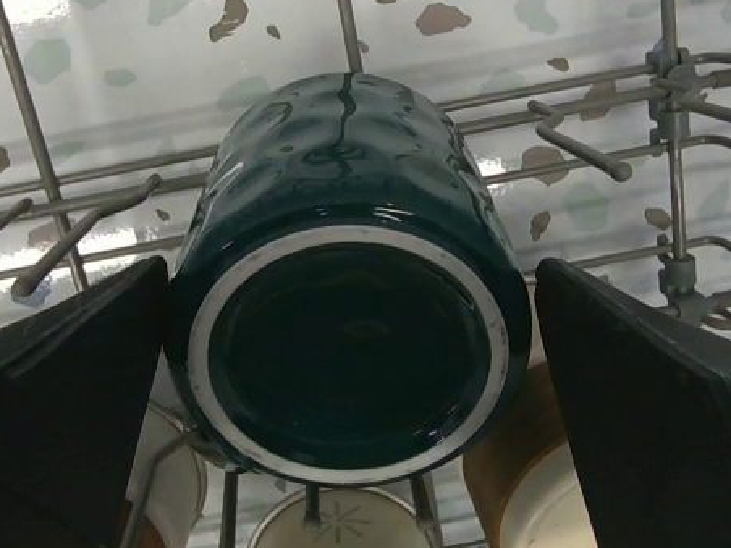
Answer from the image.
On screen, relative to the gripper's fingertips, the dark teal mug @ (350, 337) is lower.
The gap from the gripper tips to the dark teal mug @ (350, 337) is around 2.1cm.
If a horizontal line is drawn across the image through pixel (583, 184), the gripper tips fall below it.
